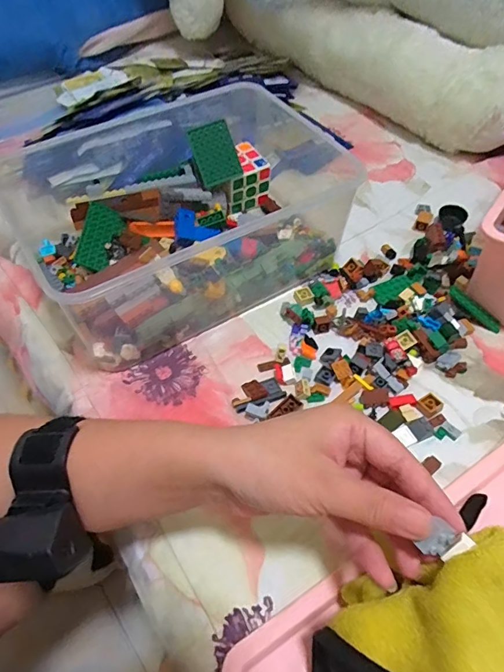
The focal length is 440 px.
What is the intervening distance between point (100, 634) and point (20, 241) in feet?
2.045

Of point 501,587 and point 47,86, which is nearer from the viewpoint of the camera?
point 501,587

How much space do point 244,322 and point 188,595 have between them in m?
0.245

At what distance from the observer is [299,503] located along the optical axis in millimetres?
232

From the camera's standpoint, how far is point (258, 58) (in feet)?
2.508

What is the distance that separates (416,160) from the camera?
617mm

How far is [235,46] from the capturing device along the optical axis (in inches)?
31.71

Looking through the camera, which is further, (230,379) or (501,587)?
(230,379)

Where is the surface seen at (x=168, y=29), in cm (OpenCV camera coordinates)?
(-15.2, -56.0, 80.8)

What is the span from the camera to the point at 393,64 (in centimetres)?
61.0

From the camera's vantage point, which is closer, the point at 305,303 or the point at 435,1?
the point at 305,303

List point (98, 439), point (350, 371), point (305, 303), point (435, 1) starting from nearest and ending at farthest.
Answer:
point (98, 439), point (350, 371), point (305, 303), point (435, 1)

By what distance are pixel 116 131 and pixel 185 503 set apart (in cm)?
45.7

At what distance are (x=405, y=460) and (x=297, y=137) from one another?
469 mm

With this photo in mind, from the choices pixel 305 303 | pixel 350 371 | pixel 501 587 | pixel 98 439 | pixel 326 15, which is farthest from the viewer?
pixel 326 15

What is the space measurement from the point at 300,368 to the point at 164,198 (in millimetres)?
247

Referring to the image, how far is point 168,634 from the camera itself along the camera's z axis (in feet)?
1.049

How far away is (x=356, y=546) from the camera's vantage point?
0.824ft

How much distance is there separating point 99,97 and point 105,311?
41.4cm

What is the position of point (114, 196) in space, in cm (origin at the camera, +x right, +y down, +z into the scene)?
(-15.4, -15.8, 49.8)

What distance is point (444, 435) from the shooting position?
376mm

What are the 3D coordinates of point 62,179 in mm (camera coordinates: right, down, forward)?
(-244, -201, 568)

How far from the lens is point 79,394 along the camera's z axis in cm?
40.4
